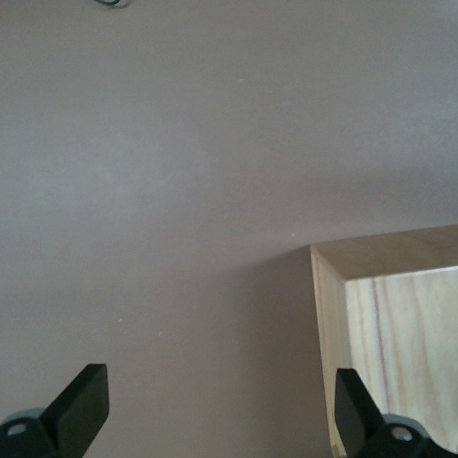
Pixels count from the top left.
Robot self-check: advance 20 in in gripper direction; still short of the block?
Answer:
No
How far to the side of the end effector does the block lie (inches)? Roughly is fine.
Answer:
8 right
